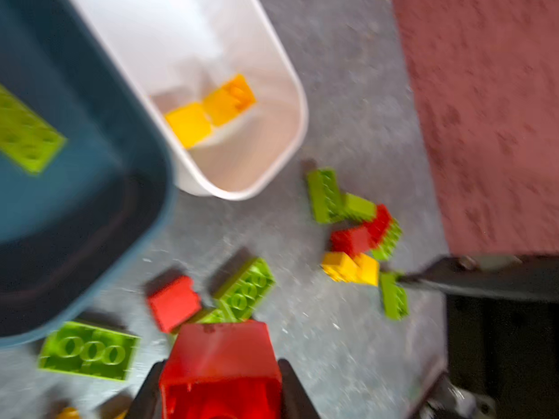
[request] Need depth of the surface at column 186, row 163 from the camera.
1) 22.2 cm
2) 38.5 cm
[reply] 1) 22.2 cm
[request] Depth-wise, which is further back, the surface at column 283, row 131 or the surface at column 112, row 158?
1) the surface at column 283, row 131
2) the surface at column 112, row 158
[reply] 1) the surface at column 283, row 131
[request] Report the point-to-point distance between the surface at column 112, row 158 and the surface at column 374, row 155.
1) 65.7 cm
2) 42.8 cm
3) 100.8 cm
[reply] 2) 42.8 cm
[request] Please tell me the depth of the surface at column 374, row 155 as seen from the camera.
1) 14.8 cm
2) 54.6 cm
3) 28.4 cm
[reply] 2) 54.6 cm
